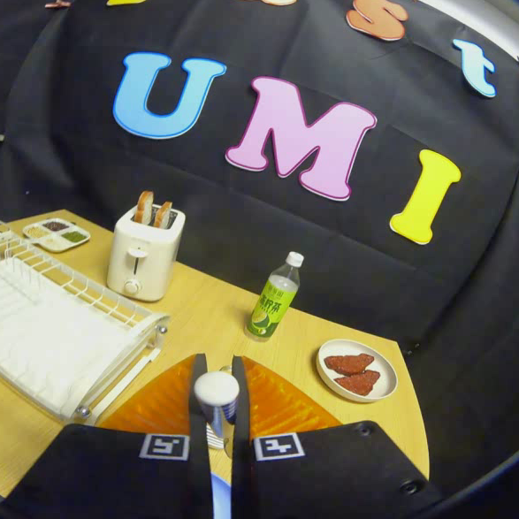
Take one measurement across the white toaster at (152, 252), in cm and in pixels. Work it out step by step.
Physical size ≈ 12.2 cm
Edges: (112, 242), (175, 258)
Size in pixels = √((175 - 112)² + (258 - 242)²) = 65 px
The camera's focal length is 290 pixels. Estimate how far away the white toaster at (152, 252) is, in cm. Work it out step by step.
Distance = focal length · physical size / size in pixels = 290 · 12.2 / 65 = 54.4 cm
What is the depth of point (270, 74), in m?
0.640
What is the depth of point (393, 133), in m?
0.636
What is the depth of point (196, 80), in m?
0.669
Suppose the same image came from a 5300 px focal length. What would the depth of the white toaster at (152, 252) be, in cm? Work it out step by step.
Distance = focal length · physical size / size in pixels = 5300 · 12.2 / 65 = 994.8 cm
